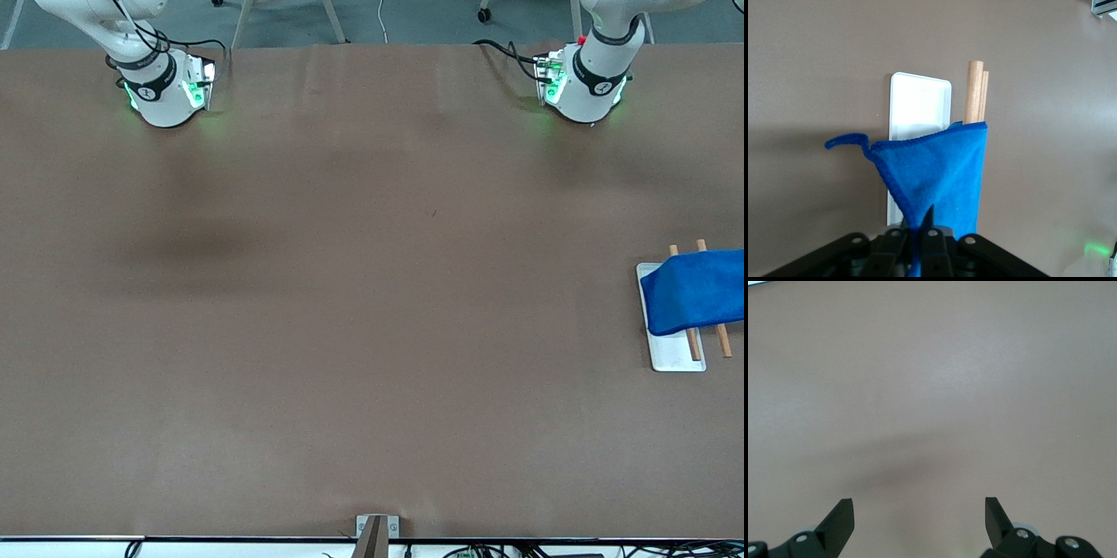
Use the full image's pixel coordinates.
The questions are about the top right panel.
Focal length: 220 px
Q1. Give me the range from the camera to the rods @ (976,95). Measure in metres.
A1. It's 0.242 metres away.

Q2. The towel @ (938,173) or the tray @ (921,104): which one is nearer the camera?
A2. The towel is closer.

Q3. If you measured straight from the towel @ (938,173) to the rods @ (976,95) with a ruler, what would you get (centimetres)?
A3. Looks like 10.9 centimetres.

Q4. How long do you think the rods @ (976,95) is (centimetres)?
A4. Estimated 6.5 centimetres.

